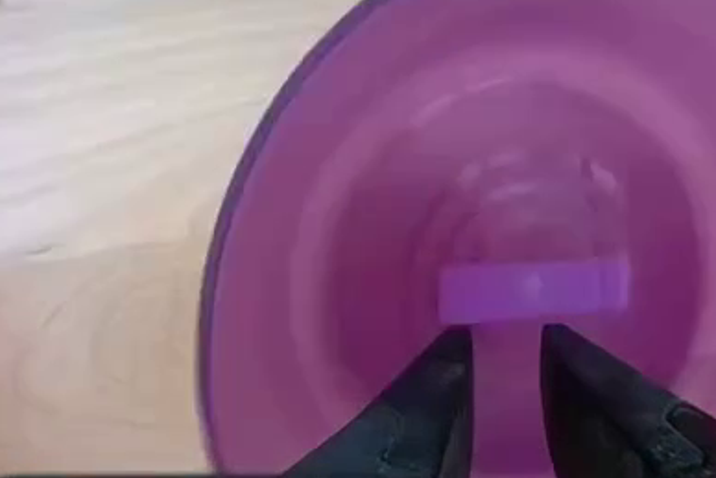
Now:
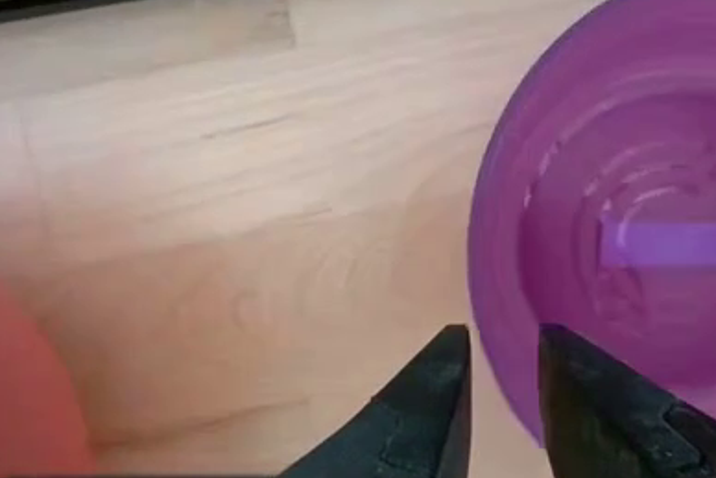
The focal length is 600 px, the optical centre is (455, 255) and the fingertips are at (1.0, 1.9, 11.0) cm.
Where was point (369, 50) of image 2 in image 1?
[116, 21]
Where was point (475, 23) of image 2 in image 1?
out of view
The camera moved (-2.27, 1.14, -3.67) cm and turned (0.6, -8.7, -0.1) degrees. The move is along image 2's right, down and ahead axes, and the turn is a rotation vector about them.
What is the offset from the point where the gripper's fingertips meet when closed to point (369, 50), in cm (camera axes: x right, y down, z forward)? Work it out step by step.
In image 1: (116, 21)
Lens distortion: small
Without the rotation = (116, 21) rotated by (-0.6, 8.7, 0.1) degrees = (229, 44)
Parallax in x = 229 - 369 = -140 px
Pixels from centre = 229 - 455 = -226 px
Depth = (focal length × move right - pixels from centre × move ahead) / parallax = (600 × (-2.27) - (-226) × (-3.67)) / (-140) = (-1362 - 829.42) / (-140) = -2191.42 / (-140) = 15.7 cm
Right of the camera = (x - centre x) × depth / focal length = (369 - 455) × 15.7 / 600 = -2.3 cm
Down from the camera = (y - centre y) × depth / focal length = (50 - 255) × 15.7 / 600 = -5.4 cm
Offset = (right, down, depth) - fingertips = (-2.3, -5.4, 15.7) - (1.0, 1.9, 11.0) = (-3.3, -7.3, 4.7) cm
Would closing now pinch that exact spot? no
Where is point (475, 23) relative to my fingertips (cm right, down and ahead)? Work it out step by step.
In image 1: out of view, so can't triangulate
Depth ≈ 15.2 cm
Right of the camera = (x - centre x) × depth / focal length = (475 - 455) × 15.2 / 600 = 0.5 cm
Down from the camera = (y - centre y) × depth / focal length = (23 - 255) × 15.2 / 600 = -5.9 cm
Offset = (right, down, depth) - fingertips = (0.5, -5.9, 15.2) - (1.0, 1.9, 11.0) = (-0.5, -7.8, 4.2) cm
Would closing now pinch that exact spot? no
